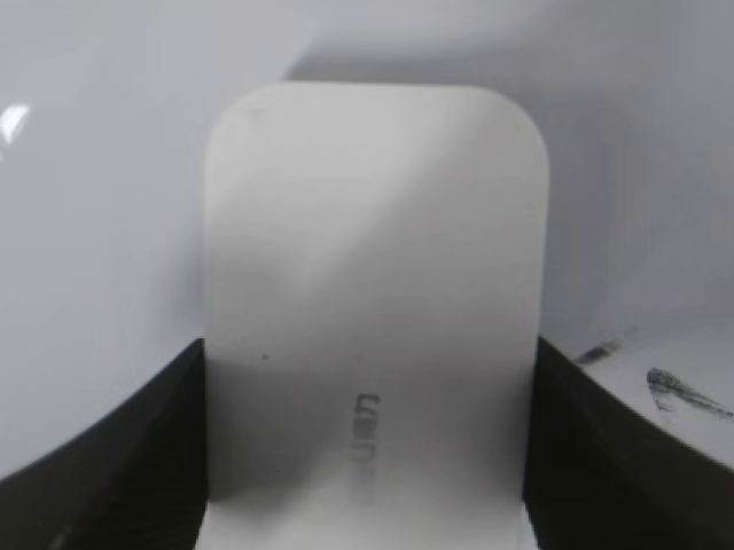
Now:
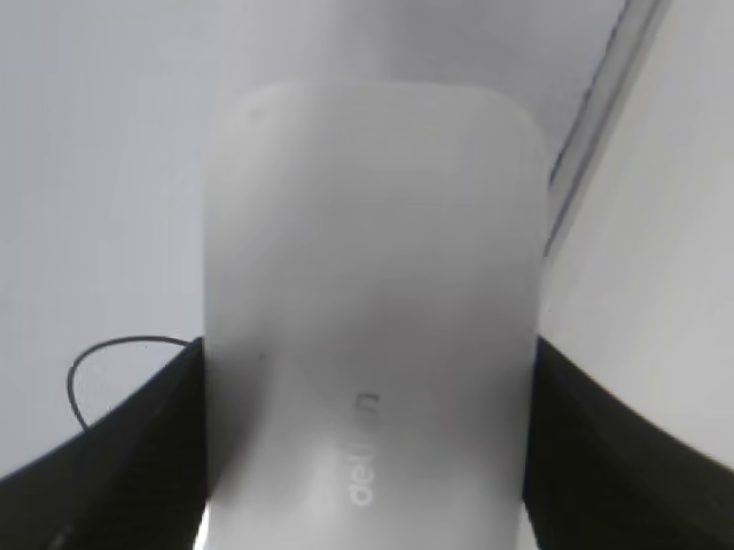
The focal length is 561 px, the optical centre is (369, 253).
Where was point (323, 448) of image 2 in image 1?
moved
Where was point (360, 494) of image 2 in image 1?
moved
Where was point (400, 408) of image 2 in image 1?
moved
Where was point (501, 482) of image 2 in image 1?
moved
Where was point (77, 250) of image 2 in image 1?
out of view
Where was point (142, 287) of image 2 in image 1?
out of view
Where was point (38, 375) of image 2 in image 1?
out of view
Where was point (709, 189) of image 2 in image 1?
out of view
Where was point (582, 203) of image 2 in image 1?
out of view
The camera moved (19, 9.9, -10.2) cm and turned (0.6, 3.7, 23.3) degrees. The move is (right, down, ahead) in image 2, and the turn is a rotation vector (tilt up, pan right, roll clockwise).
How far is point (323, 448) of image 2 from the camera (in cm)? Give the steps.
Same point in image 1: it moved, so can't triangulate
Depth by eye: about 10.0 cm
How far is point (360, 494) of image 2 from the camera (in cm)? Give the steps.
Same point in image 1: it moved, so can't triangulate
Depth by eye: about 10.1 cm
